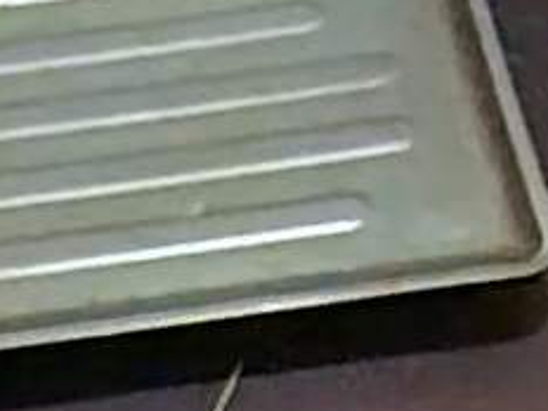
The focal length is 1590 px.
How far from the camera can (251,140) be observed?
2.595 feet

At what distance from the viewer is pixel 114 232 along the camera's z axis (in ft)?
2.463

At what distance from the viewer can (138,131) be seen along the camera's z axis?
80.0 centimetres

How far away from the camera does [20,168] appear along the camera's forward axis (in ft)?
2.554

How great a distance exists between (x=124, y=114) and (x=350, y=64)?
0.119m

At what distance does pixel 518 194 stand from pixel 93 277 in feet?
0.663

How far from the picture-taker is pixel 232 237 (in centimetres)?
74.7

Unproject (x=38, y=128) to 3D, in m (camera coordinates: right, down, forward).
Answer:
(-0.119, -0.039, 0.802)

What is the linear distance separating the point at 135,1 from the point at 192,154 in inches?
4.25

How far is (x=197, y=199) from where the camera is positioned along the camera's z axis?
768mm

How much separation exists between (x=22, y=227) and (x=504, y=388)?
0.239 metres

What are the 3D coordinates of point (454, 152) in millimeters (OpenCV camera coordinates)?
(87, -25, 772)

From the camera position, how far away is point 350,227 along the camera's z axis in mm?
750

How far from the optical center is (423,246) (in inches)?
29.07

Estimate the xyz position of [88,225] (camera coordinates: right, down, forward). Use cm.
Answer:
(-8.9, 1.0, 75.6)

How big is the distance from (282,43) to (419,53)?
0.235ft

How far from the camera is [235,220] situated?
751 mm
